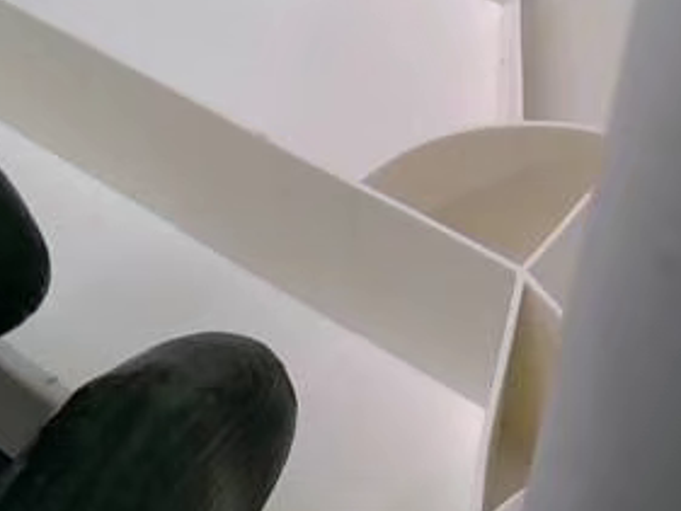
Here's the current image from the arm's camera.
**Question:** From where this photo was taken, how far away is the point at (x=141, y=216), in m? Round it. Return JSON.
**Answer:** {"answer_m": 0.18}

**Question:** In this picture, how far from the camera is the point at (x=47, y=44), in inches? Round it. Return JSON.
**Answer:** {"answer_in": 6}

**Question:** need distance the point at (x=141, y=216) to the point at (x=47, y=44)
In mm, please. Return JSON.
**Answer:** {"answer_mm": 33}

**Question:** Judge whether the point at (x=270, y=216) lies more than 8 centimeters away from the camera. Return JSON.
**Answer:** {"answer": true}

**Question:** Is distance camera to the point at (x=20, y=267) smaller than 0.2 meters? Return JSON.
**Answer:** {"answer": true}

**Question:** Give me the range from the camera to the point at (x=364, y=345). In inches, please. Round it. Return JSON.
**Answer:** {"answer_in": 6}

